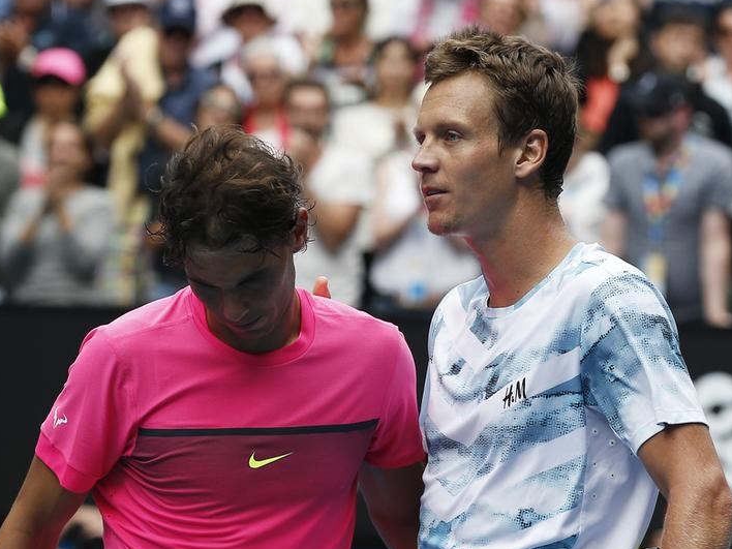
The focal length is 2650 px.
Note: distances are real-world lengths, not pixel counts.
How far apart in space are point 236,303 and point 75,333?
787 centimetres

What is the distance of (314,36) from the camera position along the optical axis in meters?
18.3

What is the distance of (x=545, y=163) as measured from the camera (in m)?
6.22

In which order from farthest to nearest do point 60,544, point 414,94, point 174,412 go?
1. point 414,94
2. point 60,544
3. point 174,412

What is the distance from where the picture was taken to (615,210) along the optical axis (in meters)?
14.8

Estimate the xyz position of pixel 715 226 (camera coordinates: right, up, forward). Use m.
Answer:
(1.91, 0.26, 14.44)

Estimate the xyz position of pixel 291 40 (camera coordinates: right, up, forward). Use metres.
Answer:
(-0.51, 1.59, 18.06)

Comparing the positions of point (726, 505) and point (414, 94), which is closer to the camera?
point (726, 505)

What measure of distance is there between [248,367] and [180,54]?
11289 mm

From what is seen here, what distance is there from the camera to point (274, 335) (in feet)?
20.9

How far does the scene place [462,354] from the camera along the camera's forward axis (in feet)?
20.7

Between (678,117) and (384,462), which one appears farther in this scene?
(678,117)

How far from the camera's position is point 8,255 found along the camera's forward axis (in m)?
14.9

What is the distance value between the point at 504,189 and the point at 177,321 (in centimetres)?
86

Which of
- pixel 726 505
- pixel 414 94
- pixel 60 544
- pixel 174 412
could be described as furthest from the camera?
pixel 414 94

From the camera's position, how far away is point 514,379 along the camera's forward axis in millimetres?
5918

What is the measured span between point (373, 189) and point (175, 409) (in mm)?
8706

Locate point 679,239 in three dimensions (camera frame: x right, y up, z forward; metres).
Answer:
(1.72, 0.19, 14.51)

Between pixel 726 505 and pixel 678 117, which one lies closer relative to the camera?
pixel 726 505

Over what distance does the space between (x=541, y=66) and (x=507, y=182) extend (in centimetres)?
29

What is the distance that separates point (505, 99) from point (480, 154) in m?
0.14

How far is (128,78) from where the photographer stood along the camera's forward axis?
16.9 meters

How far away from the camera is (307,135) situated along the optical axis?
15086 mm
